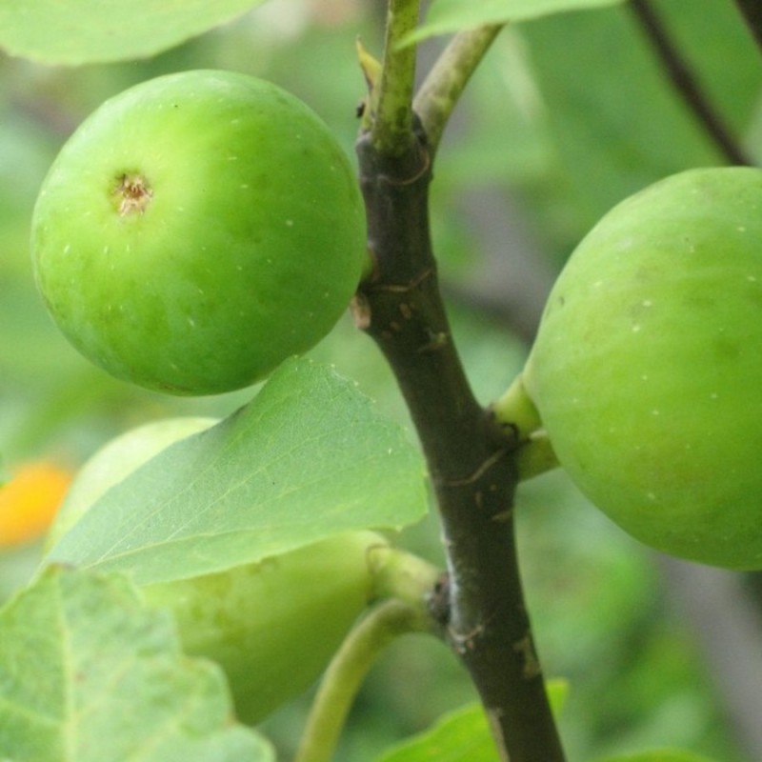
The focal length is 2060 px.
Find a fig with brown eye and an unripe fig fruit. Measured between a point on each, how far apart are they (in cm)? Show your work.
Fig with brown eye: pixel (197, 233), depth ≈ 24.8 cm
Unripe fig fruit: pixel (245, 598), depth ≈ 29.8 cm
Difference in the image plane ≈ 4.9 cm
Depth difference = 29.8 − 24.8 = 5.0 cm
Straight-line distance = √(difference in the image plane² + depth difference²) = √(4.9² + 5.0²) = 7.0 cm
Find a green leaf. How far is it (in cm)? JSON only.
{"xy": [255, 483], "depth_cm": 24.7}
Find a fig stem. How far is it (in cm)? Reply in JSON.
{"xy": [451, 79], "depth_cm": 28.8}
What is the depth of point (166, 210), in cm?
24.9
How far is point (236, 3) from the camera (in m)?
0.227
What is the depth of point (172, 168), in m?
0.251
